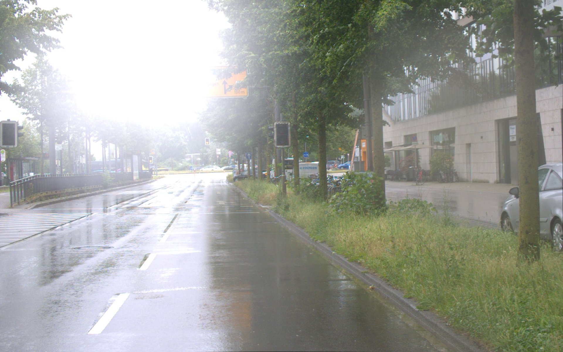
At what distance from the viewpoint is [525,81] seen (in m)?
11.1

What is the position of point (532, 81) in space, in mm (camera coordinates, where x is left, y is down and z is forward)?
(-2769, -987, 11010)

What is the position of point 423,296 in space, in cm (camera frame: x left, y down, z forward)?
(-148, 127, 1036)

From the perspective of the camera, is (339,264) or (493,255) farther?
(339,264)

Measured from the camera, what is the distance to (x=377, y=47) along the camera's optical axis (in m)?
20.1

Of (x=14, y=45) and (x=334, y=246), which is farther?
(x=14, y=45)

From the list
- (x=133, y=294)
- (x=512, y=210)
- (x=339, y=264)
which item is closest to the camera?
(x=512, y=210)

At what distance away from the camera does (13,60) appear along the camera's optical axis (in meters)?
32.4

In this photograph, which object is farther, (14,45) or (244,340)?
(244,340)

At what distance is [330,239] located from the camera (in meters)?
18.9

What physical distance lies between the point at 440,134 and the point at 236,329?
27564 millimetres

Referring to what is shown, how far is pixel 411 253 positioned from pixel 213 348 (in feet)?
140

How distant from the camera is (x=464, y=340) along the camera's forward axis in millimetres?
8185

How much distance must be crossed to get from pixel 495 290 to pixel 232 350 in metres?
46.9

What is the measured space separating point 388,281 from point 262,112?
4990 centimetres

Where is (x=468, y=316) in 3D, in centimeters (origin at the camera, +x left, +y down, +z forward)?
(-163, 123, 867)

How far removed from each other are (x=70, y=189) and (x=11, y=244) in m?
31.7

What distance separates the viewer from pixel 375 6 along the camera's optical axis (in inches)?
953

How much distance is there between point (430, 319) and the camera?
31.2 ft

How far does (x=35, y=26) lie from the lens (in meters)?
28.0

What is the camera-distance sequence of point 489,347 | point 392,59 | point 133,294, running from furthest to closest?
point 133,294 > point 392,59 > point 489,347

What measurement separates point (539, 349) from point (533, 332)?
30.3 inches

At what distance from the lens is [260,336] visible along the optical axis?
182ft
